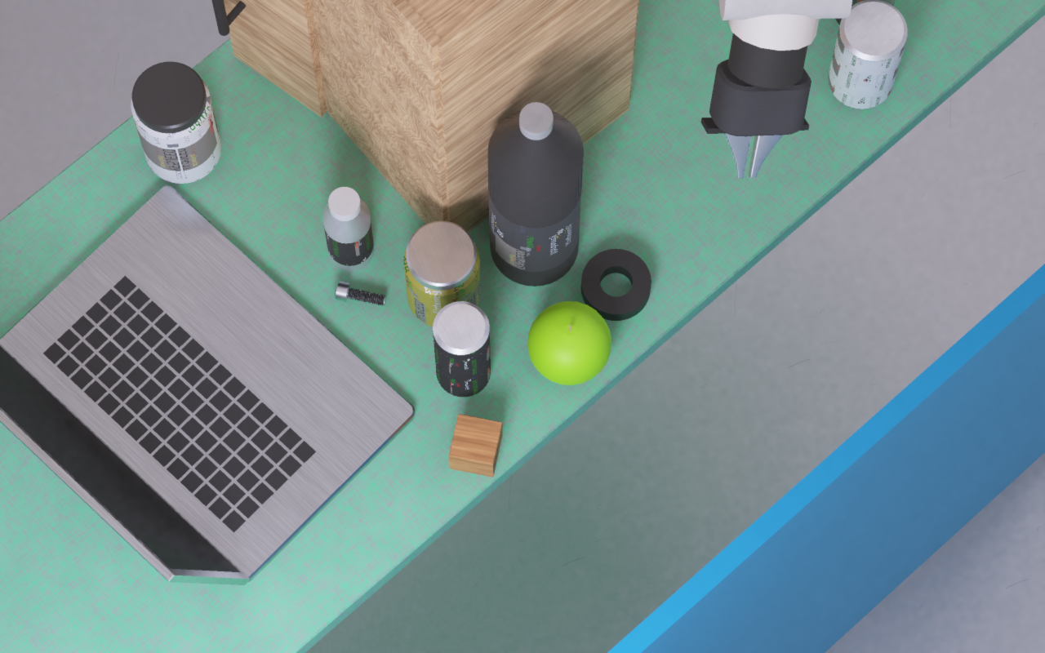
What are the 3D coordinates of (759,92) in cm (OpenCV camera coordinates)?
(21.6, -21.3, 268.7)

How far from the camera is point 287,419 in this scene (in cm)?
283.8

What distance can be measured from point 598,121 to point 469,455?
0.373 meters

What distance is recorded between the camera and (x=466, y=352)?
2735mm

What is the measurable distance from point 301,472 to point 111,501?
240mm

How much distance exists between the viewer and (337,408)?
2.842 m

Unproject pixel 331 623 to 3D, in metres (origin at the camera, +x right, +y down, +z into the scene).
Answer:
(-0.181, 0.281, 2.789)

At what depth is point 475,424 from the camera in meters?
2.804

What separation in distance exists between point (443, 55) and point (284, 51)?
1.305 ft

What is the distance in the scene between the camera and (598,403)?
3.773m

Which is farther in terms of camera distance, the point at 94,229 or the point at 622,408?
the point at 622,408

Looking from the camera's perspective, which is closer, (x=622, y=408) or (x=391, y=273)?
(x=391, y=273)

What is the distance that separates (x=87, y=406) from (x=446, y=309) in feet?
1.224

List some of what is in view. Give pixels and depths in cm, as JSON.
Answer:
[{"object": "can", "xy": [462, 348], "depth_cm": 273.3}, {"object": "bolt", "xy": [357, 295], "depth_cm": 288.0}]

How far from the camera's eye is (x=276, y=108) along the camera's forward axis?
296.2cm

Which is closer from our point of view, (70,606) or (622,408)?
(70,606)

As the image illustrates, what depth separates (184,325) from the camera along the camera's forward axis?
287.1 cm

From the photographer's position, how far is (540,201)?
269.0 cm
